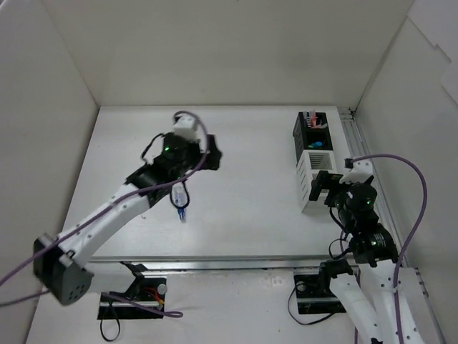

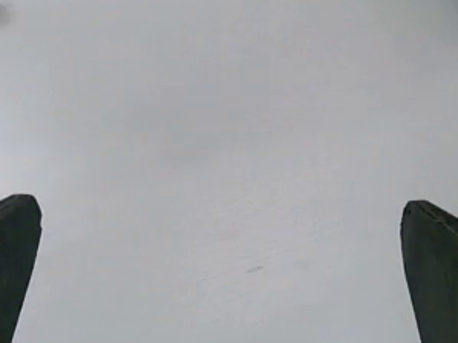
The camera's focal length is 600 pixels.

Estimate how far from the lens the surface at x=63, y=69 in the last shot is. 40.9 cm
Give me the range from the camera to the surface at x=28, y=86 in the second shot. 40.0 cm
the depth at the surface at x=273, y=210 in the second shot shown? 42.0 cm
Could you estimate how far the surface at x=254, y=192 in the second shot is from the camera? 42.0 cm
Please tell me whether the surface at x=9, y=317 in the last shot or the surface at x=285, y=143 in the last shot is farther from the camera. the surface at x=285, y=143 in the last shot
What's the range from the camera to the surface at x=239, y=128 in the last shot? 43.0 cm
